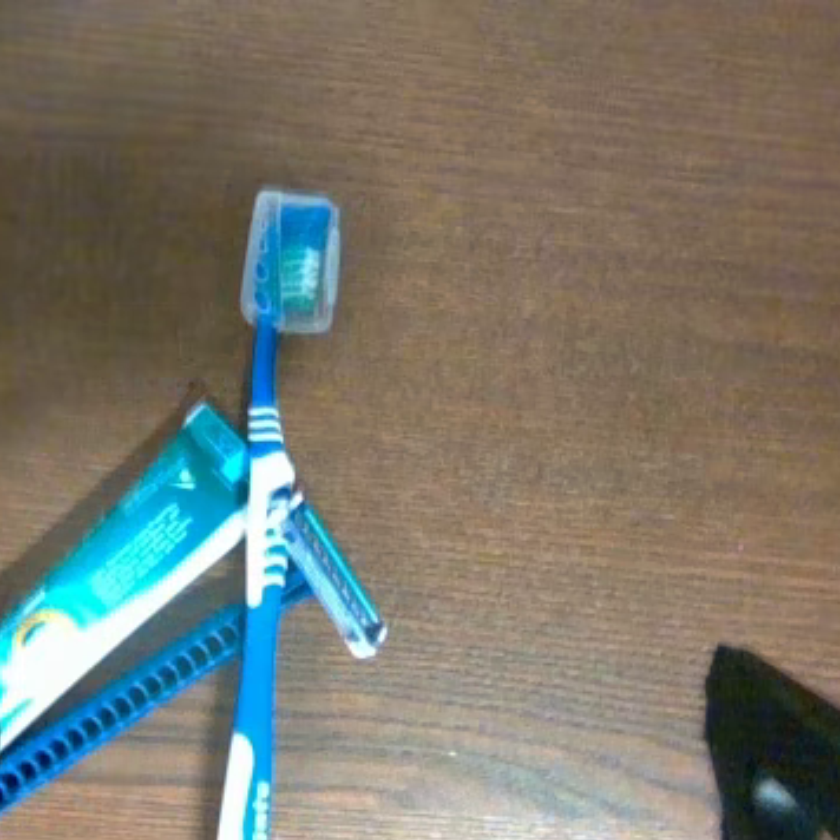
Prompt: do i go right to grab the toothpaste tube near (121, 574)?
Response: no

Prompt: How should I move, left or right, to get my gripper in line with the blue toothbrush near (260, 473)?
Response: left

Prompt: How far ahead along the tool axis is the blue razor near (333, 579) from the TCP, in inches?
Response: 3.4in

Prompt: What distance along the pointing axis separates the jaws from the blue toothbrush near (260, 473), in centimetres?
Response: 10.1cm

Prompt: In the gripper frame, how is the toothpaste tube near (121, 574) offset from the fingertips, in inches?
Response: 2.0in to the left, then 1.7in down, then 3.4in forward

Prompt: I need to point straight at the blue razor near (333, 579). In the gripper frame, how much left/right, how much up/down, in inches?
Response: 0.1in to the right, then 1.8in down

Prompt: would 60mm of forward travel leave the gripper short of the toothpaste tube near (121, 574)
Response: yes

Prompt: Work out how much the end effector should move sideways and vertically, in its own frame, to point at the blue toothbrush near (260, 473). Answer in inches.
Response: 0.6in to the left, then 0.9in down

